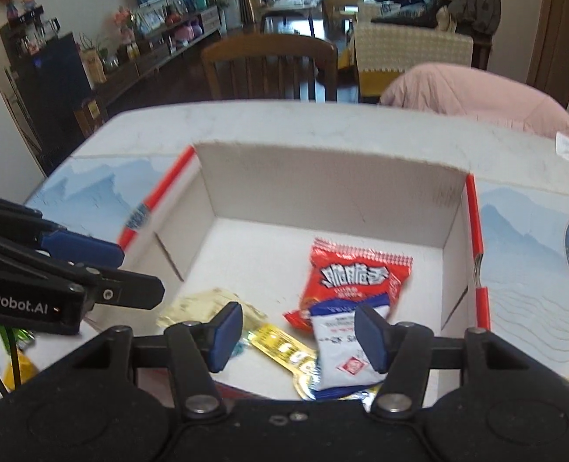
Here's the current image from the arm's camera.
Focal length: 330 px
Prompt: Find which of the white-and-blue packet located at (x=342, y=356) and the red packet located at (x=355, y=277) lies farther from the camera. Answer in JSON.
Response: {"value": "red packet"}

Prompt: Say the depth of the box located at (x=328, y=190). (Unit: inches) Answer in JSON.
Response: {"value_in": 13}

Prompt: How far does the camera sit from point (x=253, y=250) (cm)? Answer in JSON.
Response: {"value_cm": 36}

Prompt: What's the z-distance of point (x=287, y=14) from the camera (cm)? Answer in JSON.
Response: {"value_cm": 290}

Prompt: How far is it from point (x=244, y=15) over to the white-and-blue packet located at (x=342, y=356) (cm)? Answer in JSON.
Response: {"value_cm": 510}

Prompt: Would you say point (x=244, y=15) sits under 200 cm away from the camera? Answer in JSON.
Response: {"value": false}

